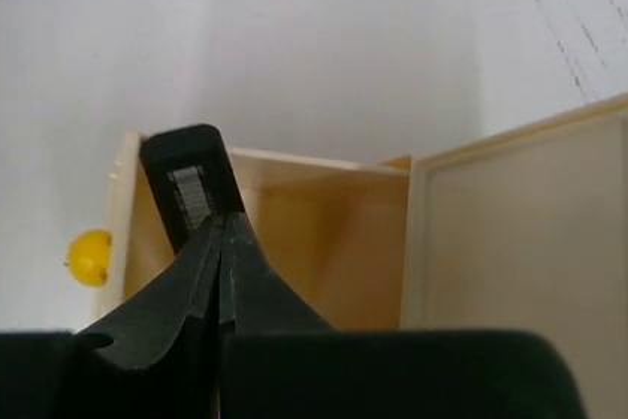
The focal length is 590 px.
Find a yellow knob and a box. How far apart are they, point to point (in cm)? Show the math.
Yellow knob: at (87, 259), depth ≈ 19.2 cm
Box: at (571, 229), depth ≈ 12.6 cm
Difference across the image ≈ 12.3 cm
Depth difference = 19.2 - 12.6 = 6.6 cm
Total distance = sqrt(difference across the image^2 + depth difference^2) = sqrt(12.3^2 + 6.6^2) = 14.0 cm
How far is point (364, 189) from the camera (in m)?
0.218
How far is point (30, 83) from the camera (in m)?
0.313
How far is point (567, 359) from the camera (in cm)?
12.2
